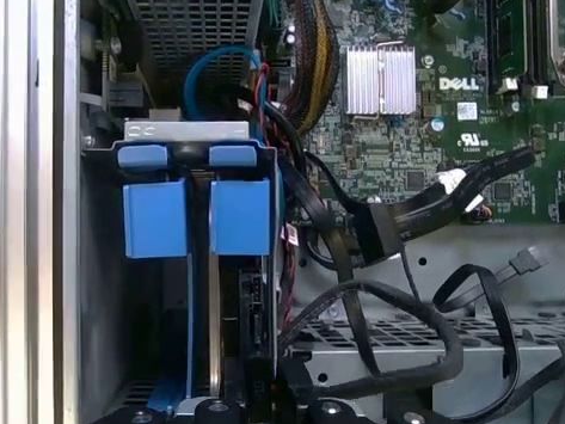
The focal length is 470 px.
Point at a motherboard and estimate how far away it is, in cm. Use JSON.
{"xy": [483, 104], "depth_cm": 30.5}
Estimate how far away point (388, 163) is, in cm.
30.3
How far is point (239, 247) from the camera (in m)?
0.17
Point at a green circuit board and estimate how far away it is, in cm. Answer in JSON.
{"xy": [387, 158], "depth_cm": 30.3}
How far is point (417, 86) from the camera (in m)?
0.30
